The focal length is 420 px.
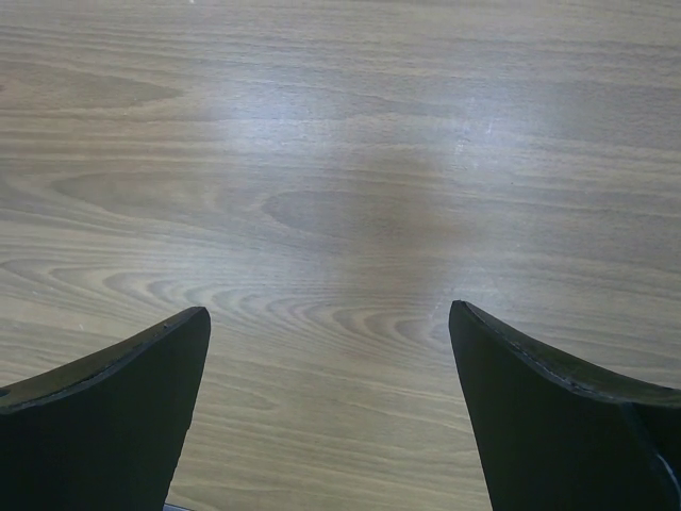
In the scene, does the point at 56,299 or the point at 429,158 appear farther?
the point at 56,299

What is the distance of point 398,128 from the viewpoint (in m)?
0.248

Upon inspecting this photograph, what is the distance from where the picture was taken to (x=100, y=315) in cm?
31.5

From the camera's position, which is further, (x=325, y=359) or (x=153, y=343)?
(x=325, y=359)

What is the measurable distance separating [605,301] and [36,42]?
0.399 meters

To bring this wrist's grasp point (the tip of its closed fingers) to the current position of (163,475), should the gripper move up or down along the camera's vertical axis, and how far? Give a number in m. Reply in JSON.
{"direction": "down", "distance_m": 0.038}

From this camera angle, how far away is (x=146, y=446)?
0.333 ft

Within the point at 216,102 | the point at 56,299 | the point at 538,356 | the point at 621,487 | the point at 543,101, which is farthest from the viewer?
the point at 56,299

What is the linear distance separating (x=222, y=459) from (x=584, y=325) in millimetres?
275

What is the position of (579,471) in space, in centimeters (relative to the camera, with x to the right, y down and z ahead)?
(3.9, 3.5, 6.9)

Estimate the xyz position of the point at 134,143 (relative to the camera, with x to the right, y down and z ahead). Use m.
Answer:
(-0.139, -0.077, 0.279)

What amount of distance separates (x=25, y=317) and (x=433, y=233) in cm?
32.1

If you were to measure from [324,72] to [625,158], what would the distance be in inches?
6.96

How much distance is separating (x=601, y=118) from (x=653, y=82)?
1.15 inches

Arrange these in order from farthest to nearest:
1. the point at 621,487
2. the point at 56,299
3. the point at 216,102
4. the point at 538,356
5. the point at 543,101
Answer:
the point at 56,299
the point at 216,102
the point at 543,101
the point at 538,356
the point at 621,487

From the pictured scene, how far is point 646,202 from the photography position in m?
0.233

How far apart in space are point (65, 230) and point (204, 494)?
231mm

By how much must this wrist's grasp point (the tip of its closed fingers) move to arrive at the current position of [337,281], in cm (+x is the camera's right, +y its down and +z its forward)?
(0.2, -0.4, 12.6)

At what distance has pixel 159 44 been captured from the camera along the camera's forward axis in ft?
0.860

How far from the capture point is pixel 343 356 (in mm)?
286

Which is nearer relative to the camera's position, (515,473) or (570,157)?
(515,473)

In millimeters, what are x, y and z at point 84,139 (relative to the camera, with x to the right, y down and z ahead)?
(-177, -81, 285)

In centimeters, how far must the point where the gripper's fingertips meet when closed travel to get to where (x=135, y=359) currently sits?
6.7

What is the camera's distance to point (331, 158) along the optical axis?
0.848ft

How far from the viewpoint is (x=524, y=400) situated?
90mm

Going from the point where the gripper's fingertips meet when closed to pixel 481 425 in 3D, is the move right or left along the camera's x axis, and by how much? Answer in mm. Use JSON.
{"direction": "right", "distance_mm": 45}

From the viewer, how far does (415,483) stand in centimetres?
29.9
